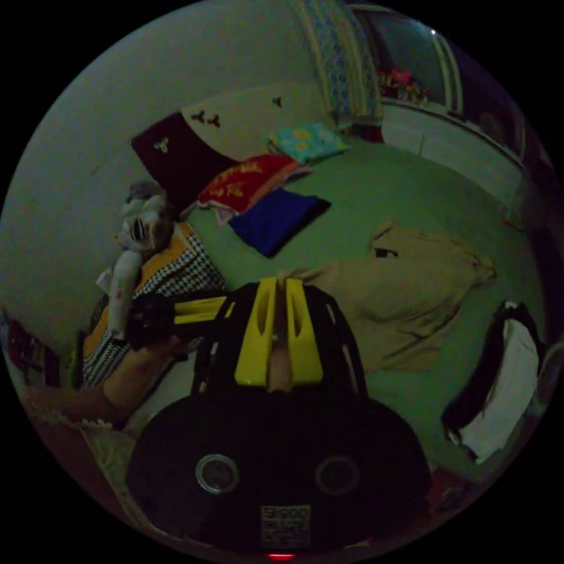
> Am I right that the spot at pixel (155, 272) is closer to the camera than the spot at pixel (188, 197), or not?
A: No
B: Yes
B: Yes
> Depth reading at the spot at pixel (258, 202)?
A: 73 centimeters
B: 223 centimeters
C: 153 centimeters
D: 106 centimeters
A: 73 centimeters
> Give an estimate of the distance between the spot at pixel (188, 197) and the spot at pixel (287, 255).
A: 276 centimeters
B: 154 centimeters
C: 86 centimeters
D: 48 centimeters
C: 86 centimeters
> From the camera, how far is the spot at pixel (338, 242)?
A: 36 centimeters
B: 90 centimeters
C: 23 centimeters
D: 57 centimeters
D: 57 centimeters
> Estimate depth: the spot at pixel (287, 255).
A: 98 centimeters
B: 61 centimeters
B: 61 centimeters
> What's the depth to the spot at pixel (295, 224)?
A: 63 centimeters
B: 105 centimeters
A: 63 centimeters
